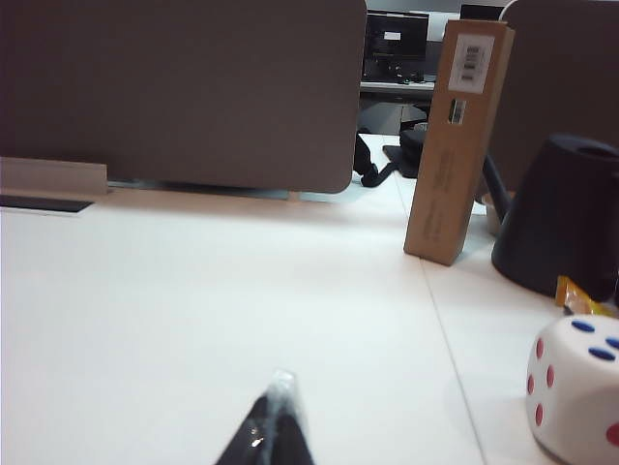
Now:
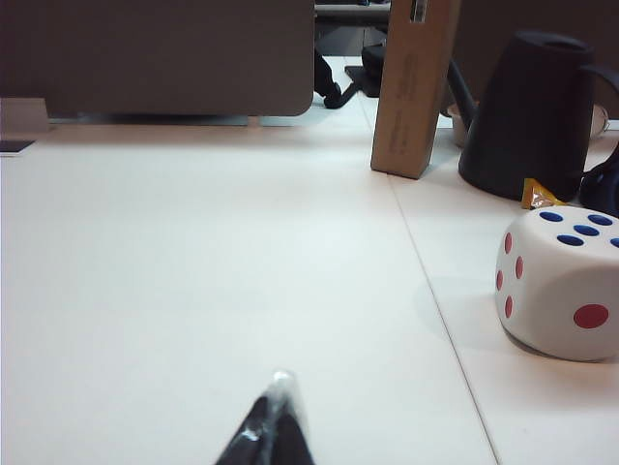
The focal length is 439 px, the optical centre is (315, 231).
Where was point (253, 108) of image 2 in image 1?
[295, 185]
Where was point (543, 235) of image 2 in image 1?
[574, 346]
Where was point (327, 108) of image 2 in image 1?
[364, 186]
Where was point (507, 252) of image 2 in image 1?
[538, 357]
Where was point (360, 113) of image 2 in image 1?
[395, 194]
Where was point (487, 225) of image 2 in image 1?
[520, 321]
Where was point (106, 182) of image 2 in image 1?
[154, 248]
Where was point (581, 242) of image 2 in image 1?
[613, 357]
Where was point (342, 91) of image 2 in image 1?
[379, 170]
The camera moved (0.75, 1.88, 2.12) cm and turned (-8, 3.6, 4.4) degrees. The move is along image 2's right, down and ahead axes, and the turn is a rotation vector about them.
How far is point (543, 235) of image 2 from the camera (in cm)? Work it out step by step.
Same point in image 1: (574, 346)
Lens distortion: small
Without the rotation = (574, 346) rotated by (8, -3.6, -4.4) degrees = (538, 262)
Disparity in y = 262 - 235 = 27 px
Pixels from centre = 262 - 231 = 31 px
Depth = (focal length * move down - pixels from centre * move ahead) / disparity = (439 * 1.88 - 31 * 2.12) / 27 = (825.32 - 65.72) / 27 = 759.6 / 27 = 28.1 cm
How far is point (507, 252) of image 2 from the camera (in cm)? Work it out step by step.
Same point in image 1: (538, 357)
Lens distortion: small
Without the rotation = (538, 357) rotated by (8, -3.6, -4.4) degrees = (505, 275)
Disparity in y = 275 - 252 = 23 px
Pixels from centre = 275 - 231 = 44 px
Depth = (focal length * move down - pixels from centre * move ahead) / disparity = (439 * 1.88 - 44 * 2.12) / 23 = (825.32 - 93.28) / 23 = 732.04 / 23 = 31.8 cm
